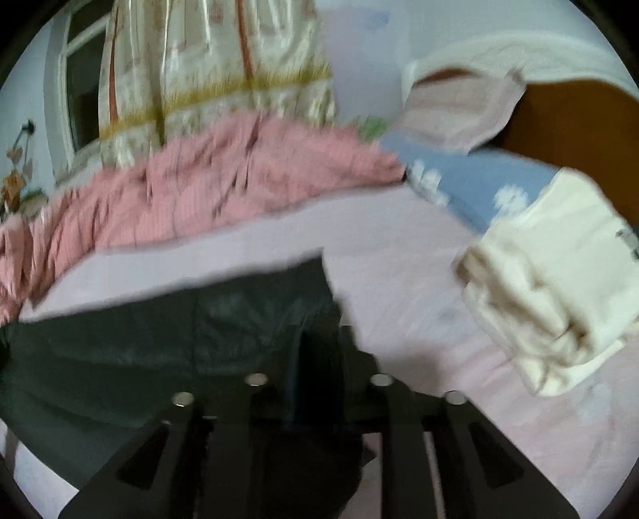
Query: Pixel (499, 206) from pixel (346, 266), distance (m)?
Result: Looks like 0.274 meters.
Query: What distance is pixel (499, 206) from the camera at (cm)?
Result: Somewhere near 30.8 centimeters.
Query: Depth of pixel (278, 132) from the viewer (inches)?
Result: Maybe 25.2 inches.
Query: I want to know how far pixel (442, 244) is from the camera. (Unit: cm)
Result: It's roughly 31.8 centimeters from the lens.
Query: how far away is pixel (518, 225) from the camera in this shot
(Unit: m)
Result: Looks like 0.190 meters.
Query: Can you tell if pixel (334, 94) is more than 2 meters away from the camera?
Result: nope
